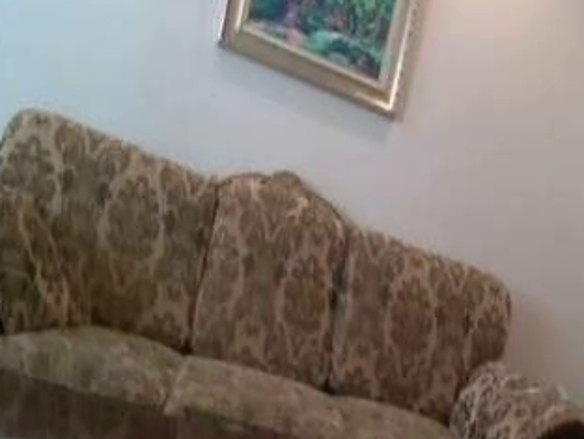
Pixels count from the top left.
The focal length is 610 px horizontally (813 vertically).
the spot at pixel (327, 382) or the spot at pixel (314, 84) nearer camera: The spot at pixel (327, 382).
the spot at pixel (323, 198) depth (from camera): 2.7 m.
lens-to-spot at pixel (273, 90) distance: 2.8 m.
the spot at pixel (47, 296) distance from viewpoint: 2.0 m.
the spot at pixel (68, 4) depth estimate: 2.7 m.
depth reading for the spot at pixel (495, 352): 2.5 m.
